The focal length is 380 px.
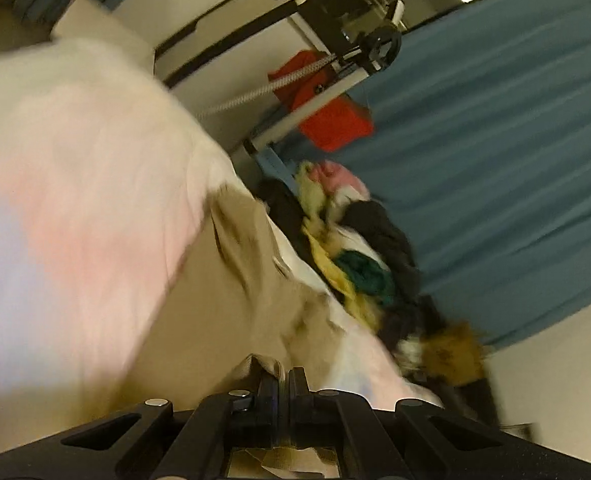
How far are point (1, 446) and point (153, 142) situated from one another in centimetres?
39.6

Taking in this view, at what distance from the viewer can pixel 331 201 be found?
1.401m

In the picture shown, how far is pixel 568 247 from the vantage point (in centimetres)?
163.9

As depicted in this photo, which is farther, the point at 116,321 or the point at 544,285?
the point at 544,285

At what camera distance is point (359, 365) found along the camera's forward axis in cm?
66.7

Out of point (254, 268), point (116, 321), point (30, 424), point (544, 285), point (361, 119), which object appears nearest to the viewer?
point (30, 424)

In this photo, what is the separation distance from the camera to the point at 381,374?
0.734m

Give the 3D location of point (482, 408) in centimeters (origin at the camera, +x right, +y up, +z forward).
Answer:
(95.9, -82.0, 162.7)

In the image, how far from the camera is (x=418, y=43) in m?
1.314

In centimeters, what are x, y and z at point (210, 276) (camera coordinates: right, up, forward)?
(-9.7, -4.0, 42.9)

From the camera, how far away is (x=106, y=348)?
271 mm

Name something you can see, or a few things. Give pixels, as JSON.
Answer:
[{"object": "red bag", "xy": [331, 108]}]

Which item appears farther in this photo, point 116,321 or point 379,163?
point 379,163

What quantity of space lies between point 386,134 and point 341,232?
521mm

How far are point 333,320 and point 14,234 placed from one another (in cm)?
54.4

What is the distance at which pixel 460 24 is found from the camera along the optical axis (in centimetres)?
124.4

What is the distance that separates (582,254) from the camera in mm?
1637

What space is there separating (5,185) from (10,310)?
0.369 ft
